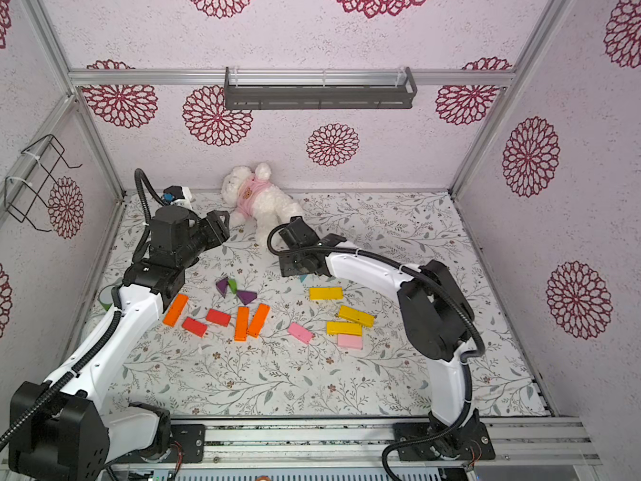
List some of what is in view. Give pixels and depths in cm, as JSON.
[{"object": "magenta pink block", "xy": [296, 330], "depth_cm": 91.3}, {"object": "lower yellow long block", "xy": [332, 327], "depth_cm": 91.7}, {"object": "right purple triangle block", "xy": [245, 297], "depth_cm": 97.7}]
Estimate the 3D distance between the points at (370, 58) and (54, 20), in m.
0.79
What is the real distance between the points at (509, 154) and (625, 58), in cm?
35.5
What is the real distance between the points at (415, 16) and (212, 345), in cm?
94.3
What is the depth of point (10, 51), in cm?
76.0
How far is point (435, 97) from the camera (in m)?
1.02
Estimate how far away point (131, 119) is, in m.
1.05
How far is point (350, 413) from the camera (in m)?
0.80
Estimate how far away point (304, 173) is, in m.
1.23
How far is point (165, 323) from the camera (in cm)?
92.9
